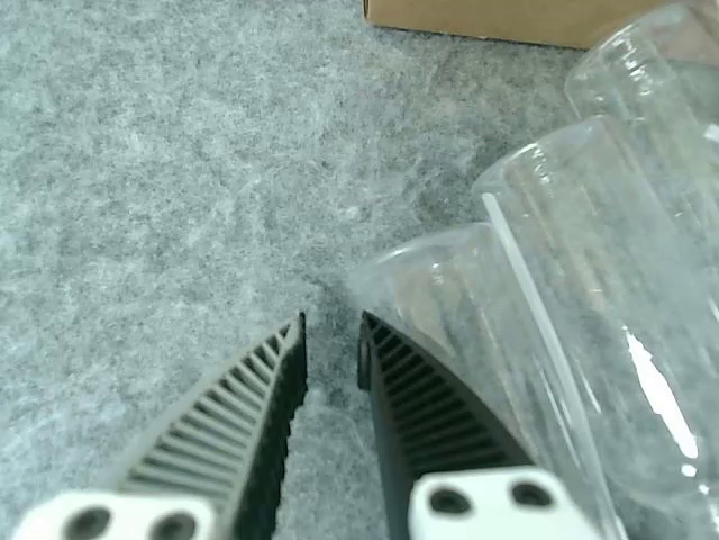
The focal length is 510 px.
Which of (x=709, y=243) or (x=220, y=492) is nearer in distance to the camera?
(x=220, y=492)

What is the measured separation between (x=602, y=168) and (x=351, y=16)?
0.11 metres

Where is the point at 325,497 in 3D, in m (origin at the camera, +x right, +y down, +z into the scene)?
(-0.010, 0.067, 0.151)

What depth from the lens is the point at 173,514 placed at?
7.0 cm

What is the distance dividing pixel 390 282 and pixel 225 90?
9.5 centimetres

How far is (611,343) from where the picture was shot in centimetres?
15.2

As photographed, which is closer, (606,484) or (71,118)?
(606,484)

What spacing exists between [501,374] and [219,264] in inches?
3.82

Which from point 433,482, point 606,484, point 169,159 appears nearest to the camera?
point 433,482

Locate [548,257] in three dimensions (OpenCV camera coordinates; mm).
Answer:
(61, -5, 161)

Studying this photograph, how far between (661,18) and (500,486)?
172 mm

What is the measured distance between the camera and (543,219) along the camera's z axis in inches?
6.51

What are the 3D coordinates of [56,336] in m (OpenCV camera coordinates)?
(-0.097, 0.021, 0.164)

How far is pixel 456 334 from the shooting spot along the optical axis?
156mm

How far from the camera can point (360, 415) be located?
15.8cm

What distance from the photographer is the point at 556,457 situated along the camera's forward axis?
0.14m

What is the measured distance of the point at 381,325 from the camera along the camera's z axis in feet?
0.43

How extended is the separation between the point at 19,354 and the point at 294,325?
0.10 meters

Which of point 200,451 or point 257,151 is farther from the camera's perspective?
point 257,151

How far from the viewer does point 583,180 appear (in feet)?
0.55

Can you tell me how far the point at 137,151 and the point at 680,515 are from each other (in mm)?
204

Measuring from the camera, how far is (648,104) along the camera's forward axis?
0.17 m

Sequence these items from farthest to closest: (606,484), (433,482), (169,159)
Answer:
(169,159) → (606,484) → (433,482)
